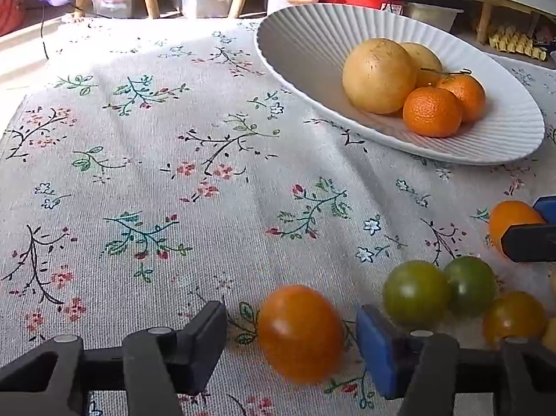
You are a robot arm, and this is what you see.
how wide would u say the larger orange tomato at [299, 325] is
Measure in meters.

0.03 meters.

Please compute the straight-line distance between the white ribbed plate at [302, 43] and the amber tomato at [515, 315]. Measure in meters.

0.23 meters.

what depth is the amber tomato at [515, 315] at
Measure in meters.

0.16 meters.

